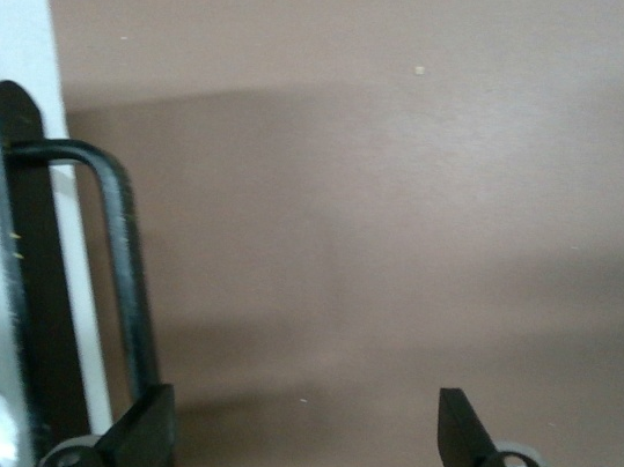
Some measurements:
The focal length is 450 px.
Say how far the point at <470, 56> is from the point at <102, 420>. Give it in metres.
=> Approximately 0.310 m
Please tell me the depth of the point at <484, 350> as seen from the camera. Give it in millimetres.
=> Approximately 301 mm
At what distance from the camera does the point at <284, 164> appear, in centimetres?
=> Approximately 30.2 cm
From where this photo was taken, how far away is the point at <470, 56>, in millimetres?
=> Approximately 302 mm
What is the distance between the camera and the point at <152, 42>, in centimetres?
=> Approximately 30.2 cm
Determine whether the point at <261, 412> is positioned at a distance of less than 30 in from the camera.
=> Yep
